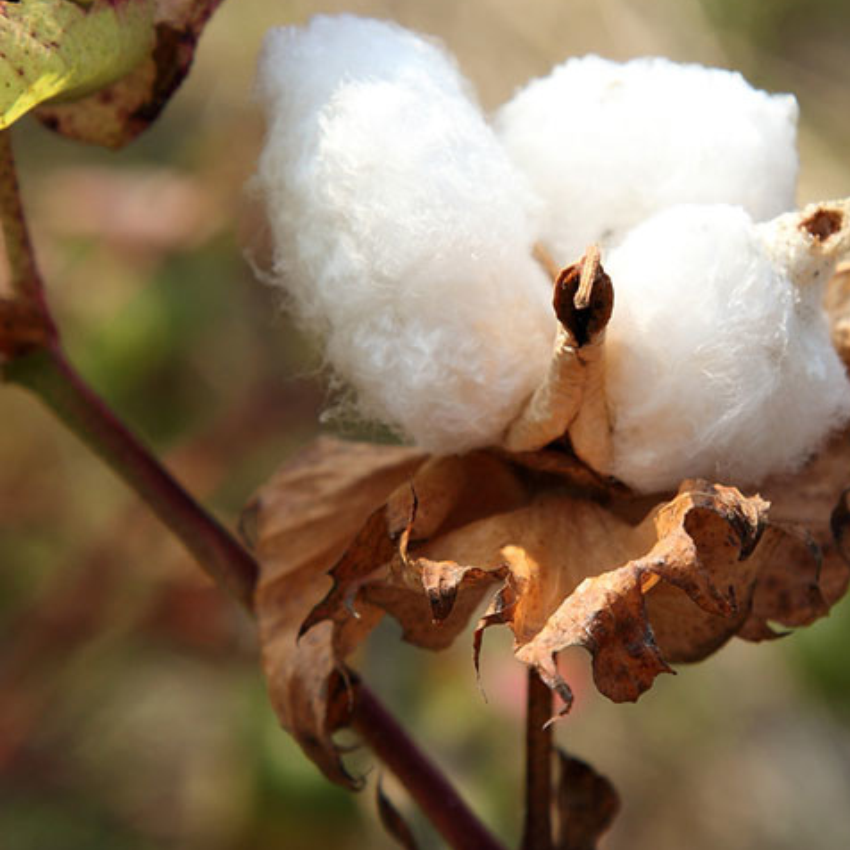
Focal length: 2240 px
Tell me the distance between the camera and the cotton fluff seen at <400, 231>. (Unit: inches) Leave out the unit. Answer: 9.2
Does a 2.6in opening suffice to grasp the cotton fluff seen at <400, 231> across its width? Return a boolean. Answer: True
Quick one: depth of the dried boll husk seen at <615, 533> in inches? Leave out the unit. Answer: 9.5
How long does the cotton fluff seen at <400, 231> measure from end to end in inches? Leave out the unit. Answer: 1.9
